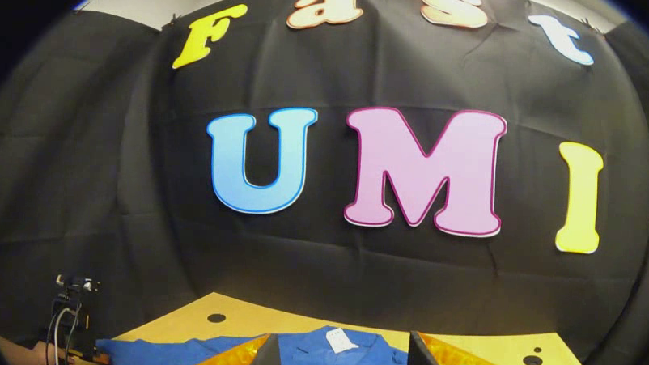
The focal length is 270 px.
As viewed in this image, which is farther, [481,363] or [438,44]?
[438,44]

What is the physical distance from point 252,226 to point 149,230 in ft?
1.321

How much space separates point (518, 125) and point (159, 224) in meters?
1.076

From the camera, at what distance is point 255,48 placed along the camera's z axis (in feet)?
2.225

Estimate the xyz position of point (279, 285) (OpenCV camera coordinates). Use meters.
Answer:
(-0.127, 0.312, 0.643)

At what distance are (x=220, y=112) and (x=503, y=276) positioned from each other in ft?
2.938

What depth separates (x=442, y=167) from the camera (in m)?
0.519

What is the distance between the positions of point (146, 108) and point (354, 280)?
926 millimetres

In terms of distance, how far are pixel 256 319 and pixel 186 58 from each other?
3.293ft

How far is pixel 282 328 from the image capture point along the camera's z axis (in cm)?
54.2

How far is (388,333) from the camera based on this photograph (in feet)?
1.741

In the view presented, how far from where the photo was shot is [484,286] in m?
0.475

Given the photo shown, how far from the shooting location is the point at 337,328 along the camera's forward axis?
1.738 ft

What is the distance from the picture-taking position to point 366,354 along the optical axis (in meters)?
0.418

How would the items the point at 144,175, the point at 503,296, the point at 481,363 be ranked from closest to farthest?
the point at 481,363 < the point at 503,296 < the point at 144,175

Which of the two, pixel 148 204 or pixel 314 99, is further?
pixel 148 204

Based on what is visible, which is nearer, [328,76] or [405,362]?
[405,362]

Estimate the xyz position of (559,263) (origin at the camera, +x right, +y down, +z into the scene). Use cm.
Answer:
(57.8, 18.6, 40.6)

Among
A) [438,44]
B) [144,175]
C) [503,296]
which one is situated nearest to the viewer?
[503,296]

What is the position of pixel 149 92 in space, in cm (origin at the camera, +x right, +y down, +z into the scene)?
(-62.4, -40.6, 72.4)

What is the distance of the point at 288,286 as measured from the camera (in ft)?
2.080

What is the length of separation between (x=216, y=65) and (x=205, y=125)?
243mm

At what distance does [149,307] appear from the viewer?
27.10 inches
